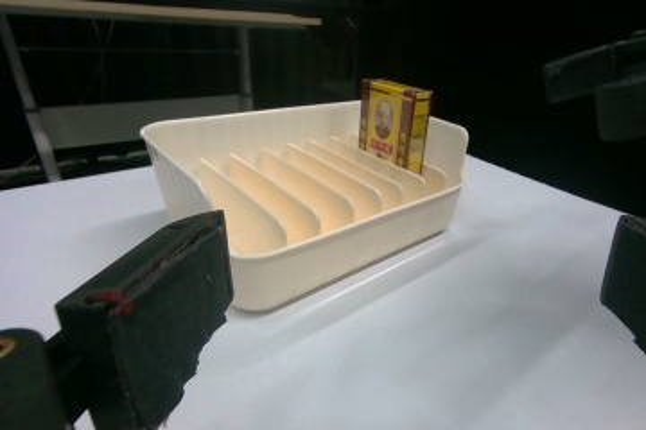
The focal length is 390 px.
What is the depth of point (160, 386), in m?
0.061
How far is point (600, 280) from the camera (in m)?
0.322
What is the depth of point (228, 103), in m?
1.777
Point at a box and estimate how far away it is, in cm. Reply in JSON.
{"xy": [395, 103], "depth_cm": 31.6}
